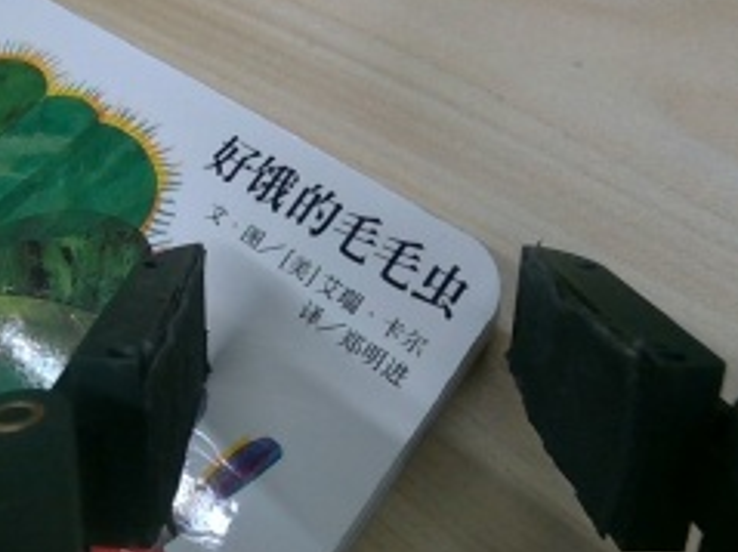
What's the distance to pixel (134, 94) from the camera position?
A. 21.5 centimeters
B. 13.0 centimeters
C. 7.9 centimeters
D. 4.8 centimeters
B.
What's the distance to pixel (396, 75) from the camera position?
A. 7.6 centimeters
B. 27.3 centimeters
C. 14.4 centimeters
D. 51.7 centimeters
C.
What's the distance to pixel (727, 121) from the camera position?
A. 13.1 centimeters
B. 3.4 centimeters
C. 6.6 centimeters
A.
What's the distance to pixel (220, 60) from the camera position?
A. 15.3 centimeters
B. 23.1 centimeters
A.
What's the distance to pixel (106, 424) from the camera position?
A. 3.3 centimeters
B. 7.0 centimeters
B.
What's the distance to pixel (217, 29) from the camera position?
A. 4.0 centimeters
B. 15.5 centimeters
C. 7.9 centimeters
B.
